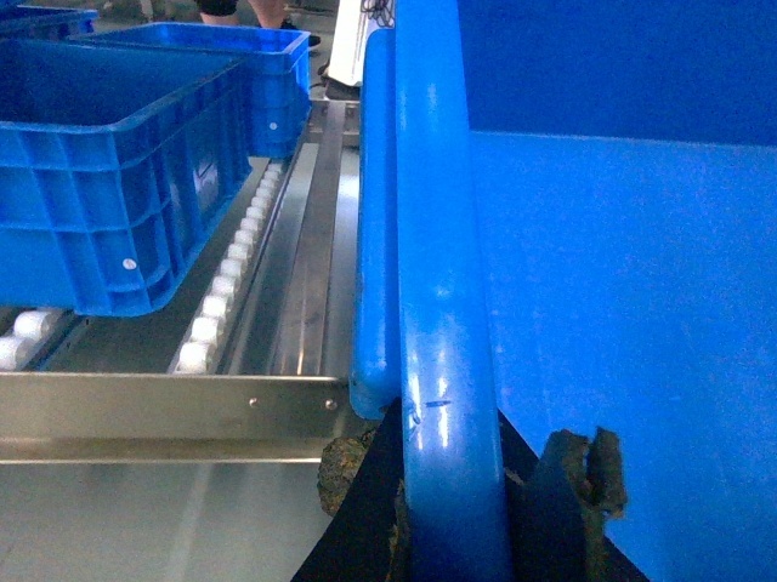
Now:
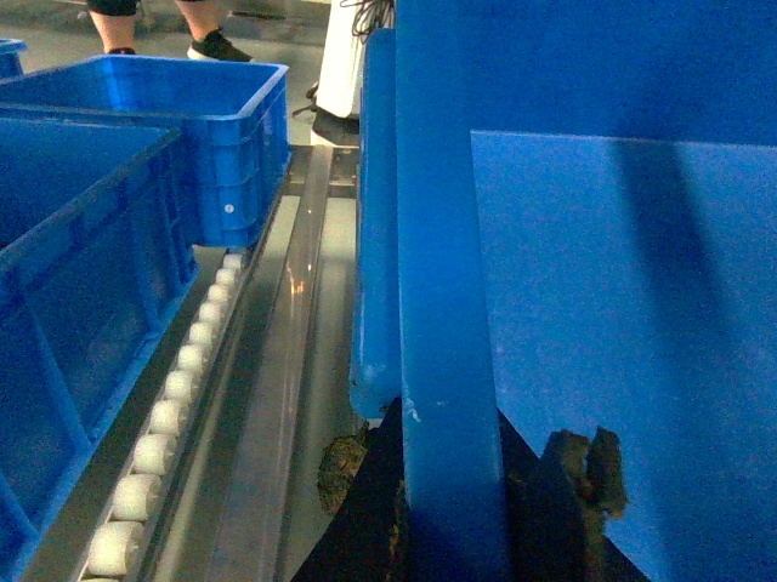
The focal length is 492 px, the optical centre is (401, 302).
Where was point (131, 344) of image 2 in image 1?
[216, 195]
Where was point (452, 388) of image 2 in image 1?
moved
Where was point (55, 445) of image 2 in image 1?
[187, 225]
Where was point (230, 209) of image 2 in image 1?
[273, 126]
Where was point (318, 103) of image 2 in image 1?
[330, 75]
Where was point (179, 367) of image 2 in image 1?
[245, 218]
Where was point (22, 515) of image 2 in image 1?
[177, 250]
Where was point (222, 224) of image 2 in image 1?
[267, 138]
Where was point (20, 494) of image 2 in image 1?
[174, 239]
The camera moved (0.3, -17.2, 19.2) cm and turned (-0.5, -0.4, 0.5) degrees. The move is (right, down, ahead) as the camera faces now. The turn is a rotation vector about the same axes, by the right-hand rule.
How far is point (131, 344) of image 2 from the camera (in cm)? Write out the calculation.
In image 1: (216, 195)
Lens distortion: small
Corrected for the turn = (216, 195) rotated by (0.5, 0.4, -0.5) degrees = (219, 192)
Disparity in y = 192 - 344 = -152 px
Pixels from centre = 192 - 302 = -110 px
Depth = (focal length × move down - pixels from centre × move ahead) / disparity = (492 × (-17.2) - (-110) × 19.2) / (-152) = (-8462.4 - (-2112)) / (-152) = -6350.4 / (-152) = 41.8 cm
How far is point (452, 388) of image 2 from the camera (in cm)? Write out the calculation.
In image 1: it moved, so can't triangulate
Depth ≈ 7.4 cm
